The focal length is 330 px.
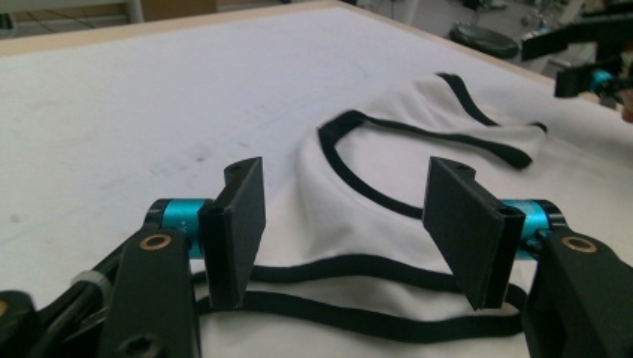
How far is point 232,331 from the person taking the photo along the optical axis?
0.134 meters

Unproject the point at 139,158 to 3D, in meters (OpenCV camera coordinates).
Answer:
(-0.111, -0.013, 0.202)

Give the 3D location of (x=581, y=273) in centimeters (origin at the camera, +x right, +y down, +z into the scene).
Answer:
(5.0, 1.8, 6.0)

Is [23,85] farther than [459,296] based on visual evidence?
Yes

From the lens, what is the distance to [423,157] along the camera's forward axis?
25.1 centimetres

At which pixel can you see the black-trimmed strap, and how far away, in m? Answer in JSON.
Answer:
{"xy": [359, 264], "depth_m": 0.160}

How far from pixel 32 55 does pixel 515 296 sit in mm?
400

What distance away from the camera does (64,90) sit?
9.69 inches

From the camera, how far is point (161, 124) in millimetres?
232

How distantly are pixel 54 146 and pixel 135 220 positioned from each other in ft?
0.279

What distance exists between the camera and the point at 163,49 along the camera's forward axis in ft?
1.065

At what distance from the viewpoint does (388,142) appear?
0.853 ft

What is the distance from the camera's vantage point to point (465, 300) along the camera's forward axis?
0.161 m

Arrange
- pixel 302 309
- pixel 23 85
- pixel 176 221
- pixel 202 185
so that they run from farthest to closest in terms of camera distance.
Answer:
1. pixel 23 85
2. pixel 202 185
3. pixel 302 309
4. pixel 176 221

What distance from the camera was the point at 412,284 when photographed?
160mm

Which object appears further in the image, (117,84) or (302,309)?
(117,84)

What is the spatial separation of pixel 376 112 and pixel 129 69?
22.2 cm

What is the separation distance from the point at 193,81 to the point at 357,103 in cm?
14.9
